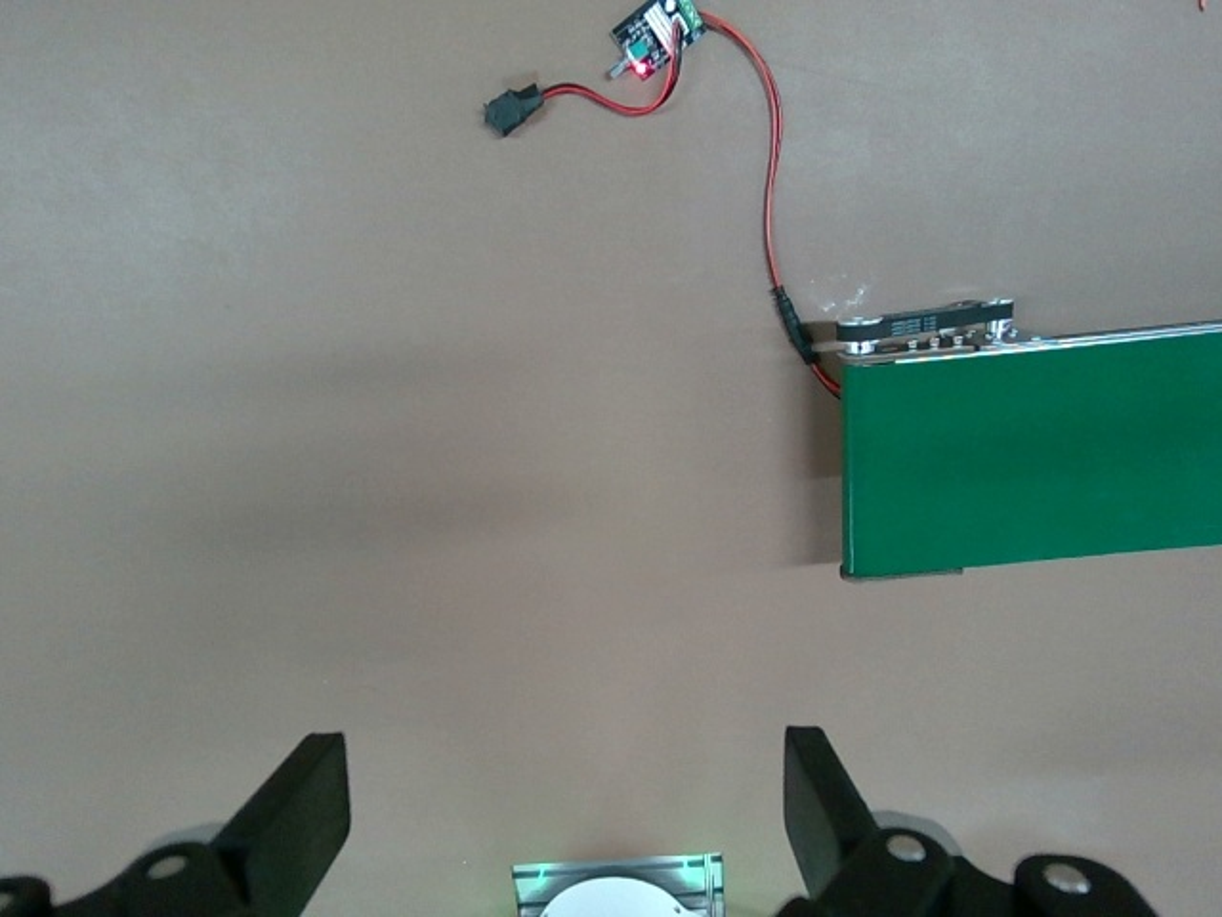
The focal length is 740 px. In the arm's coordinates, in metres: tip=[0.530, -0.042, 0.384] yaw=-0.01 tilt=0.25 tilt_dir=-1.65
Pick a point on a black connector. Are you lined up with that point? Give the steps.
Black connector: pixel (506, 113)
Where the gripper would land: (610, 372)
Gap right in the image ≈ -0.061 m
Gap up in the image ≈ 0.171 m
Image right, in the arm's axes = (cos(yaw), sin(yaw)) = (cos(-0.01), sin(-0.01)) = (1.000, -0.010)
Image up, in the arm's axes = (-sin(yaw), cos(yaw)) = (0.010, 1.000)
Move = gap right · image right + gap up · image up = -0.061 · (1.000, -0.010) + 0.171 · (0.010, 1.000) = (-0.059, 0.172) m
New position = tip + move = (0.530, -0.042) + (-0.059, 0.172) = (0.471, 0.130) m
Distance to move = √((-0.059)² + 0.172²) = 0.182 m
Lined up (within 0.02 m)? 0.182 ≥ 0.02, so no
